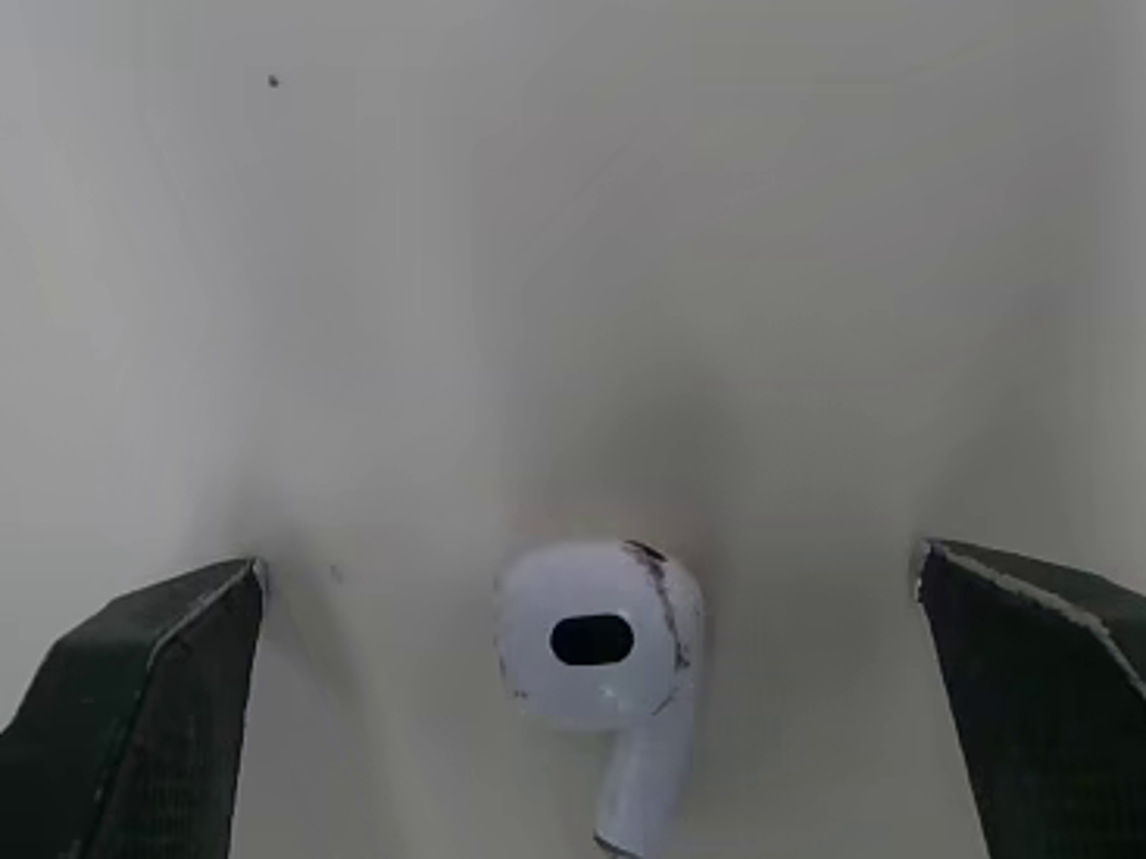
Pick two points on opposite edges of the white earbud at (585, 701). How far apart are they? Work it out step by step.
True size ≈ 1.4 cm
Edges: (523, 701), (694, 701)
Size in pixels = 694 − 523 = 171 px
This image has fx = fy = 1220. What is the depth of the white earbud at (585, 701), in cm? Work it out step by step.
Distance = focal length × true size / size in pixels = 1220 × 1.4 / 171 = 10.0 cm
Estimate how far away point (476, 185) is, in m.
0.095
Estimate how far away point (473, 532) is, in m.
0.103
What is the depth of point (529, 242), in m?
0.096
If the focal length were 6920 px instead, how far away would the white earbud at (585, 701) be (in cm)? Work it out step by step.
Distance = focal length × true size / size in pixels = 6920 × 1.4 / 171 = 56.7 cm
